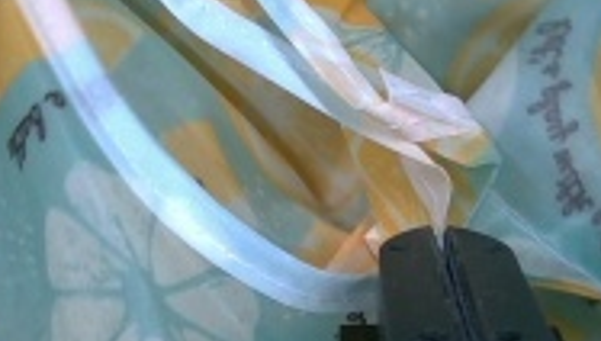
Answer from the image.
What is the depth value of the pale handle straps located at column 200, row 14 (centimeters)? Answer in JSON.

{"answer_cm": 13.8}

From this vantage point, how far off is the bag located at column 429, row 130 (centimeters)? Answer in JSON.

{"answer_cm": 12.1}

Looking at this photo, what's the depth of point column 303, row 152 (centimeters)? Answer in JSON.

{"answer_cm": 12.8}

